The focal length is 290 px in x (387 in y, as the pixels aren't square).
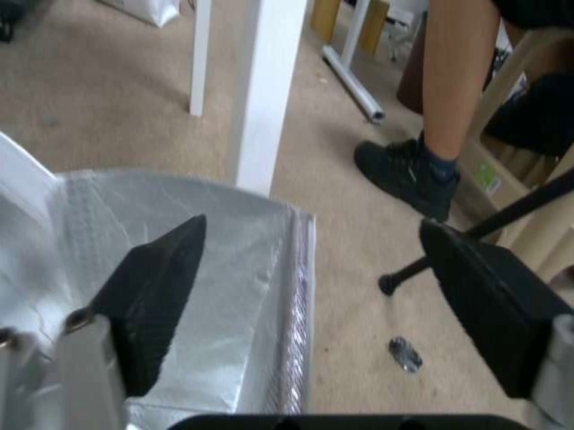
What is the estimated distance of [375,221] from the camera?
673 mm

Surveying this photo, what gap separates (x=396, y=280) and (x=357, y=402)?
0.198 meters

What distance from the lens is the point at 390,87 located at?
4.687 ft

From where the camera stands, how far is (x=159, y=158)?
1.929ft

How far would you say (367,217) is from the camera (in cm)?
67.5

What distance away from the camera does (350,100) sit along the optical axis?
1.126 meters

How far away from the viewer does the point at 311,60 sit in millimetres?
1299

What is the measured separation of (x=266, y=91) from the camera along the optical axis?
0.165 meters

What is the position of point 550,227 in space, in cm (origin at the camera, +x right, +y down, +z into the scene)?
(54.3, 1.1, 60.4)

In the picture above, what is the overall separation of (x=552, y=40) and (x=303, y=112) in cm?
64.2

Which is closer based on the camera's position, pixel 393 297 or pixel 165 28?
pixel 393 297

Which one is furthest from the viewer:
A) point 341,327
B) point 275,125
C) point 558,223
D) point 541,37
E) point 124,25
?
point 124,25

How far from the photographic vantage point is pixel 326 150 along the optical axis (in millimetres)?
824

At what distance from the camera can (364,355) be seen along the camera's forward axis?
44.3cm

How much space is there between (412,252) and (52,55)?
3.101 ft

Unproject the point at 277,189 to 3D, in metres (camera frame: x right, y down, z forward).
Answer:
(-0.027, -0.050, 0.640)

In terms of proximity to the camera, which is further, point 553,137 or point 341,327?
point 553,137

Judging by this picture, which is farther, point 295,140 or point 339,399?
point 295,140

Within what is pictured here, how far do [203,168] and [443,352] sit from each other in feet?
1.711

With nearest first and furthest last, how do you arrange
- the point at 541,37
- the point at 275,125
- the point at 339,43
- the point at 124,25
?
the point at 275,125 → the point at 541,37 → the point at 124,25 → the point at 339,43

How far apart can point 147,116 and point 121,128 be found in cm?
7.1

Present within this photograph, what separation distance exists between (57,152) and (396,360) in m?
0.644

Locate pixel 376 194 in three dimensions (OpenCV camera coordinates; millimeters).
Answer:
(224, -50, 756)
